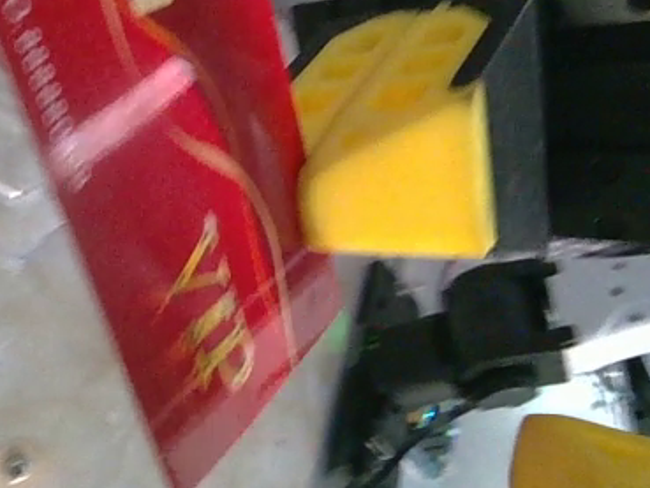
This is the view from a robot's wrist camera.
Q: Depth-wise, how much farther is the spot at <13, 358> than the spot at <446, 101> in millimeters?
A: 182 mm.
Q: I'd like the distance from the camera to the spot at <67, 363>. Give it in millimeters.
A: 334 mm.
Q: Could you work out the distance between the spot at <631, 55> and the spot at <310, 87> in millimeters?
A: 78 mm.
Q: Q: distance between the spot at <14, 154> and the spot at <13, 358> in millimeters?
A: 109 mm.
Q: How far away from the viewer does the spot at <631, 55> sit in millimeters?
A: 170 mm.
